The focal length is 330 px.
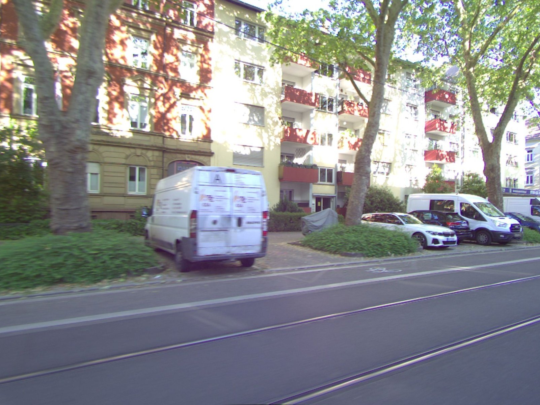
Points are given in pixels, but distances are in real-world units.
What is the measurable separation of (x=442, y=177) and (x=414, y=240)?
25755 mm

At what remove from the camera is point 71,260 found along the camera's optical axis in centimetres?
700

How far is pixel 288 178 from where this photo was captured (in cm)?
2393

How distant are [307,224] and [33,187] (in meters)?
11.9

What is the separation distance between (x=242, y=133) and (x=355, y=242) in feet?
44.4

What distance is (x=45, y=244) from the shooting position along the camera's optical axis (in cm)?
699

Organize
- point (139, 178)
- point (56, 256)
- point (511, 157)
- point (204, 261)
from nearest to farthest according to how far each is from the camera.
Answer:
1. point (56, 256)
2. point (204, 261)
3. point (139, 178)
4. point (511, 157)

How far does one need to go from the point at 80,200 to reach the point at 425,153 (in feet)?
105

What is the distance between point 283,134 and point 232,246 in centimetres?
1688

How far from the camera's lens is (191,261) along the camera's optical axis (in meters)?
9.12

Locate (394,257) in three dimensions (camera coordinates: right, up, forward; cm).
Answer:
(416, -178, 1119)

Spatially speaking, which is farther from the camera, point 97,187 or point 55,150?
point 97,187

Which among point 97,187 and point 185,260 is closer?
point 185,260

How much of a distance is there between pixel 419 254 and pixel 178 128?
1533cm

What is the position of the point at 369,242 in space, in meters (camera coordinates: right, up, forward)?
(3.44, -1.33, 11.60)

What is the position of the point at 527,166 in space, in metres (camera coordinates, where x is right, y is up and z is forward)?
(40.98, 5.51, 53.40)

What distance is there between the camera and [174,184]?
8.51 meters

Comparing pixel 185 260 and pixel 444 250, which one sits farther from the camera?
pixel 444 250

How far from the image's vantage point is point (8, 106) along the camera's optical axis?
52.4ft

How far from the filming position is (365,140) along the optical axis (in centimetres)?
1329

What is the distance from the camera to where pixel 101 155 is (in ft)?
59.3

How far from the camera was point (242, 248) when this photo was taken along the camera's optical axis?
26.5 ft

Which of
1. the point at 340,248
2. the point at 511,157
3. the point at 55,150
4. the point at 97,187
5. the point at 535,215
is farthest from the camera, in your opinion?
the point at 511,157
